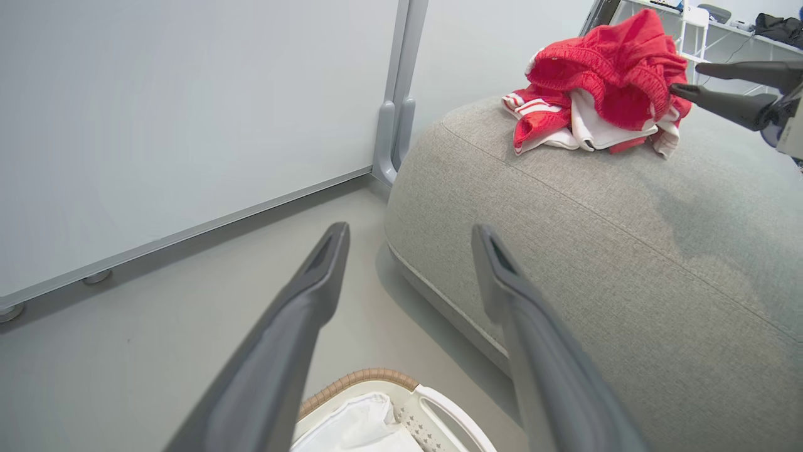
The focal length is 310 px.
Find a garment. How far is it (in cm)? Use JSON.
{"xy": [603, 73], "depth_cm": 31.8}
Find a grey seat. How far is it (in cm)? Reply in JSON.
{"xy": [654, 240], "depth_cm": 28.0}
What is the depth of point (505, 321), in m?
0.079
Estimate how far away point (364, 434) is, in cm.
33.2
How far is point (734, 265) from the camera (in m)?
0.258
